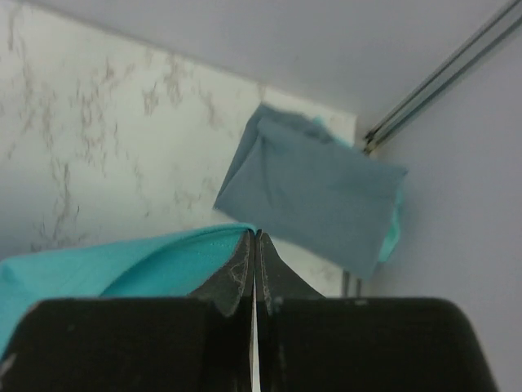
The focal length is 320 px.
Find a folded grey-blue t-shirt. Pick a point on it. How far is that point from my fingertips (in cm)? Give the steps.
Where the fingertips would meet: pixel (255, 241), depth ~ 14.9 cm
Folded grey-blue t-shirt: pixel (313, 192), depth ~ 48.2 cm
Ahead = object depth - fingertip depth = 48.2 - 14.9 = 33.3 cm
Right of the fingertips ~ 8.3 cm
Down from the fingertips ~ -2.7 cm
Distance = sqrt(ahead**2 + right**2 + down**2) = sqrt(33.3**2 + 8.3**2 + (-2.7)**2) = 34.4 cm
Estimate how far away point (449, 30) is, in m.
0.439
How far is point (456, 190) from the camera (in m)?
0.420
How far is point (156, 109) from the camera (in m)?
0.521
